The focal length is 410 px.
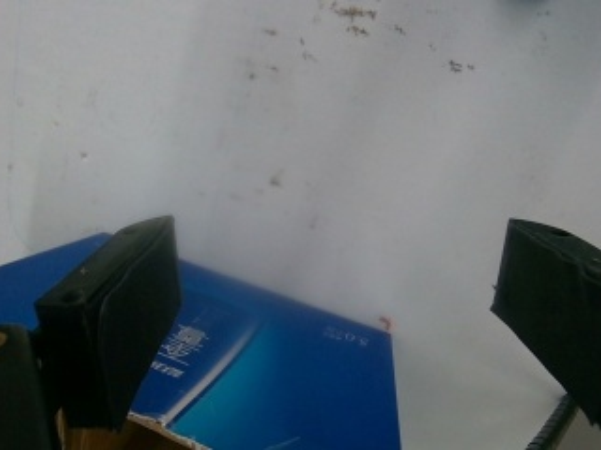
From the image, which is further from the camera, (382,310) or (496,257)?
(382,310)

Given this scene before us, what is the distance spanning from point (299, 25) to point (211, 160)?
113 millimetres

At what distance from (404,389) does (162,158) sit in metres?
0.260

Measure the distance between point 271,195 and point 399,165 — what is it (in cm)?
9.4

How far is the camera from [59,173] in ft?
1.065

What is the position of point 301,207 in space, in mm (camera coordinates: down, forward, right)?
(-13, 301, 1)

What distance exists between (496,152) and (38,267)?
0.306m

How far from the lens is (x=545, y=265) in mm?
83

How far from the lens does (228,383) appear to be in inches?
8.07

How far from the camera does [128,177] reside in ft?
1.037

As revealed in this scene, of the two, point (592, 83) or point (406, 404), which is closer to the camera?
point (592, 83)

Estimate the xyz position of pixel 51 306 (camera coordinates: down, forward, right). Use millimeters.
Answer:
(13, 63, -39)

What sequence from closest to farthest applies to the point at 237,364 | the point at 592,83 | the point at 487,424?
the point at 237,364 → the point at 592,83 → the point at 487,424

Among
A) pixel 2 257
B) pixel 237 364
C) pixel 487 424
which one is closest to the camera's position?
pixel 237 364

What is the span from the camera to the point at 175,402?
0.599ft

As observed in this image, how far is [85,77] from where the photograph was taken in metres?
0.304

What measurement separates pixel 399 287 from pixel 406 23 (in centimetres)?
18.2

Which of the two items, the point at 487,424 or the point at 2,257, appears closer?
the point at 487,424

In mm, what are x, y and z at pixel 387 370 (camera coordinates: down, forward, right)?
(93, 261, 56)

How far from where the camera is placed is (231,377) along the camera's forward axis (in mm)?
210

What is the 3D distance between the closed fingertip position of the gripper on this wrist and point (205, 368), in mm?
131

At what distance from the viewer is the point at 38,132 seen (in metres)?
0.319

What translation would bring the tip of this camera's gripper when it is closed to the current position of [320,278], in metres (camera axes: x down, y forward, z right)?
(0.033, 0.197, 0.006)

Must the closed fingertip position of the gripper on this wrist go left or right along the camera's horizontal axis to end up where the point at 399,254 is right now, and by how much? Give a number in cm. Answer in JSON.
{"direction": "right", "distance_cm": 6.3}

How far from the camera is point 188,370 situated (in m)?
0.205

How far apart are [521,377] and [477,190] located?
148mm

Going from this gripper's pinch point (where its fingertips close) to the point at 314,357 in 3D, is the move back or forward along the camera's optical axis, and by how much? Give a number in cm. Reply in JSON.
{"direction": "forward", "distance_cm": 13.5}
